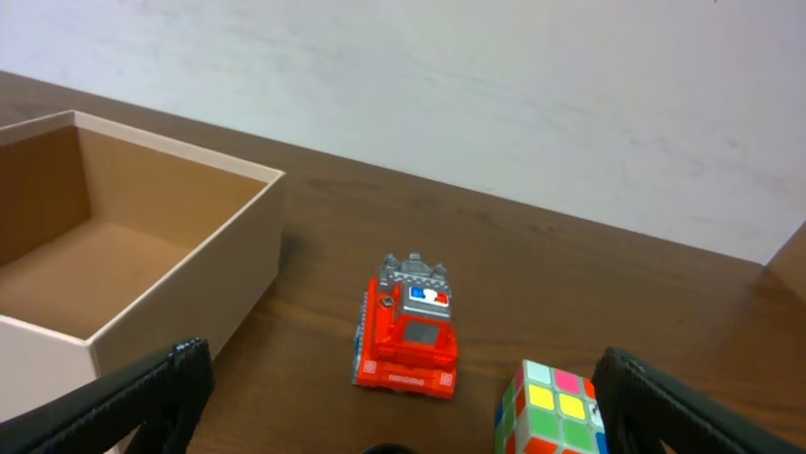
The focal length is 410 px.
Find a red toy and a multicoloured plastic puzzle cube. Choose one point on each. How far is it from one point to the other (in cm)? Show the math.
Red toy: at (407, 352), depth ~ 26.6 cm
Multicoloured plastic puzzle cube: at (547, 414), depth ~ 22.7 cm
Offset across the image ~ 8.0 cm
Depth offset = 26.6 - 22.7 = 3.9 cm
Total distance = sqrt(offset across the image**2 + depth offset**2) = sqrt(8.0**2 + 3.9**2) = 8.9 cm
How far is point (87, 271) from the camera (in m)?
0.316
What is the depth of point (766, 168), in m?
0.556
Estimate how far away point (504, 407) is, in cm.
27.2
